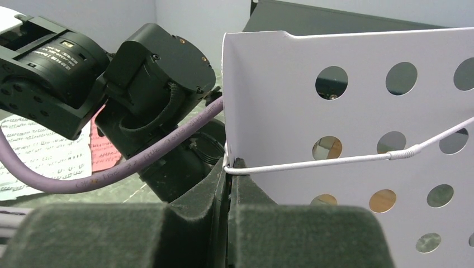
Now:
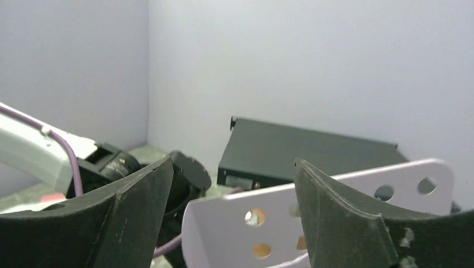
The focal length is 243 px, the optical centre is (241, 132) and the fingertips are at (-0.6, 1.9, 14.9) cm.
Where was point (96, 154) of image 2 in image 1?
[23, 37]
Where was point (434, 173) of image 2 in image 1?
out of view
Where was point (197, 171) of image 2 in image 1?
[189, 58]
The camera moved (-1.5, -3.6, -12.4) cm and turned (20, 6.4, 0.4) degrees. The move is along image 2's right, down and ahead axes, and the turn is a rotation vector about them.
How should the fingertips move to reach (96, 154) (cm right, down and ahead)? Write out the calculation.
In image 1: (23, 37)
Lens distortion: small
With the camera's turn undone = (23, 37) rotated by (-20, -6.4, -0.4) degrees = (-13, 123)
Parallax in x = -13 - 96 = -109 px
Pixels from centre = -13 - 241 = -254 px
Depth = (focal length * move right - pixels from centre * move ahead) / parallax = (243 * (-1.5) - (-254) * (-12.4)) / (-109) = (-364.5 - 3149.6) / (-109) = -3514.1 / (-109) = 32.2 cm
Right of the camera ~ -19.4 cm
Down from the camera ~ 2.9 cm
From the fingertips = (right, down, depth) - fingertips = (-19.4, 2.9, 32.2) - (-0.6, 1.9, 14.9) = (-18.8, 1.0, 17.3) cm
If I closed now, would that point be between the fingertips? no
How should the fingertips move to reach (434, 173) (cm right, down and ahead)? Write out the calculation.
In image 1: out of view, so can't triangulate
Depth by eye ~ 23.9 cm
Right of the camera ~ 19.2 cm
Down from the camera ~ 4.0 cm
From the fingertips = (right, down, depth) - fingertips = (19.2, 4.0, 23.9) - (-0.6, 1.9, 14.9) = (19.8, 2.1, 9.0) cm
If I closed now, would that point be between the fingertips? no
